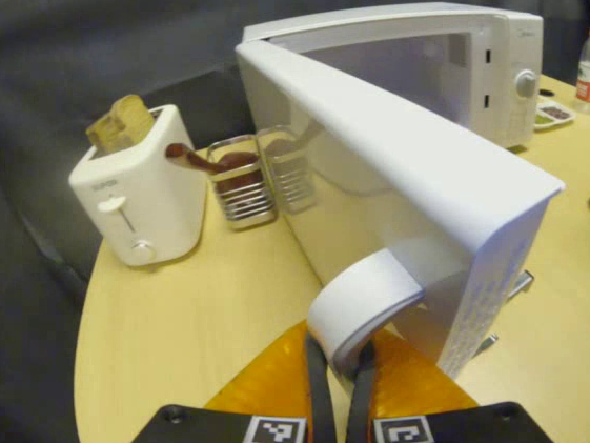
Q: Which is closer to where the photo was taken from, the point at (239, 242) or the point at (483, 169)?
A: The point at (483, 169).
Q: camera to the point at (520, 306) longer than camera to the point at (375, 402)?
A: Yes.
Q: The point at (285, 138) and the point at (464, 71): which one is nearer to the camera?
A: The point at (285, 138).
Q: In this picture, how far from the camera is the point at (259, 240) (m)?
A: 0.464 metres.
